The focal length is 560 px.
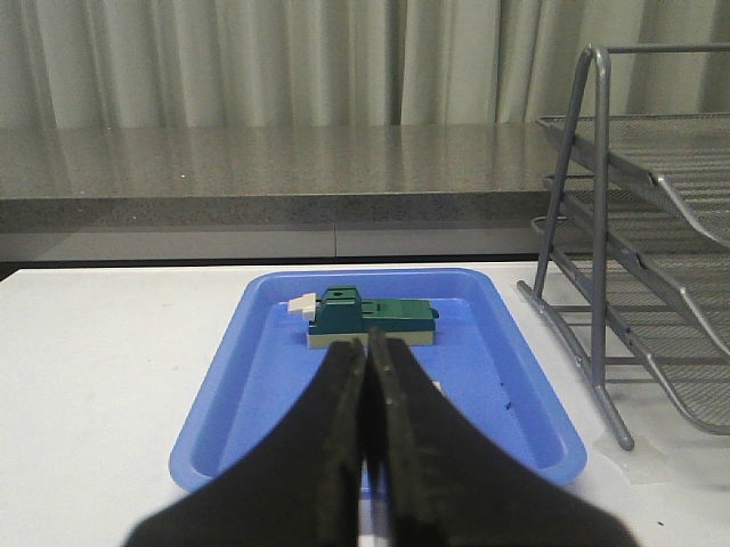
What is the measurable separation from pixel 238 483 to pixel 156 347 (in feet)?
1.676

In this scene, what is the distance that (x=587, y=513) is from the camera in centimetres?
6.0

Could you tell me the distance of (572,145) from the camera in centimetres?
49.8

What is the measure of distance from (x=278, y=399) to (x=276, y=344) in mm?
87

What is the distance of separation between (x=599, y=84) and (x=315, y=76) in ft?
2.507

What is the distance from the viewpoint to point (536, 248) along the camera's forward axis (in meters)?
0.722

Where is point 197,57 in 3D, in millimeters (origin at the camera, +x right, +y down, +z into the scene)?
(-337, -382, 1127)

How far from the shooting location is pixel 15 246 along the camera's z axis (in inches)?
28.11

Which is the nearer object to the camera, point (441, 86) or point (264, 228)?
point (264, 228)

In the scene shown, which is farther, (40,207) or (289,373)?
(40,207)

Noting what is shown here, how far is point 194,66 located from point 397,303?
814 mm

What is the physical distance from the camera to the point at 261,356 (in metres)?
0.512

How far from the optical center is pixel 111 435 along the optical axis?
41.8 centimetres

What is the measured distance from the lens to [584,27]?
1.241 metres

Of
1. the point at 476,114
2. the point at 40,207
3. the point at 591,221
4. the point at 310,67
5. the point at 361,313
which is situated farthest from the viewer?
the point at 476,114

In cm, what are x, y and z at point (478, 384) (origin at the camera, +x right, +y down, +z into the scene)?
(9.3, 11.3, 46.3)

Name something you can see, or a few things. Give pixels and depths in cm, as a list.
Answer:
- blue tray (227, 376): 44.4 cm

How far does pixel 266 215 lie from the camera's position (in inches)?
27.53
